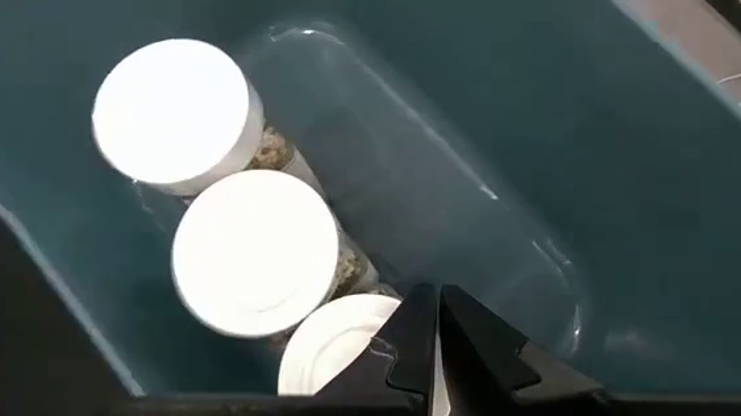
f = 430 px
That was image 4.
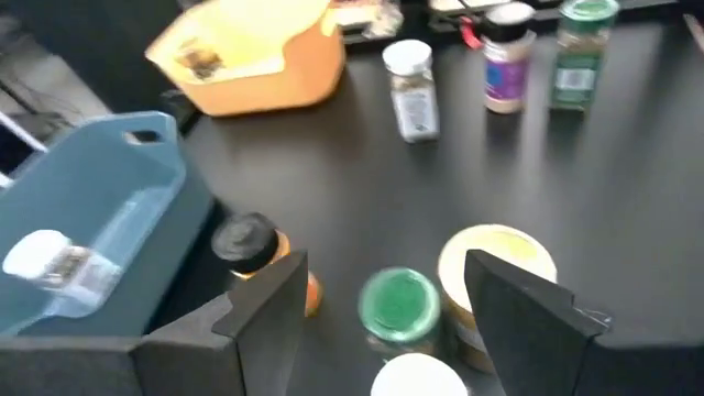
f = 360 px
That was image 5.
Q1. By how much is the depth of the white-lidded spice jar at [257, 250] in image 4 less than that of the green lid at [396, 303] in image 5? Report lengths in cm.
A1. 8.9 cm

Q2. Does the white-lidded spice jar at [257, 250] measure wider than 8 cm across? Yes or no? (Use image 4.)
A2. no

